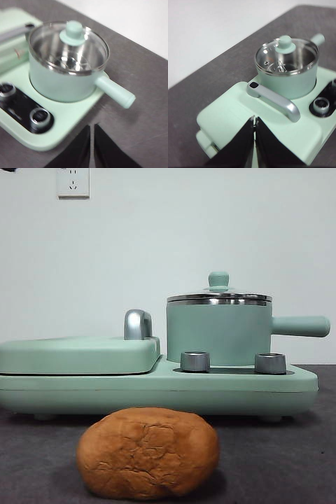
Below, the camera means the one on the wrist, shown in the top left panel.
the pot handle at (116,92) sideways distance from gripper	1.8 inches right.
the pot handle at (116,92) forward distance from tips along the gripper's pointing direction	7.7 inches.
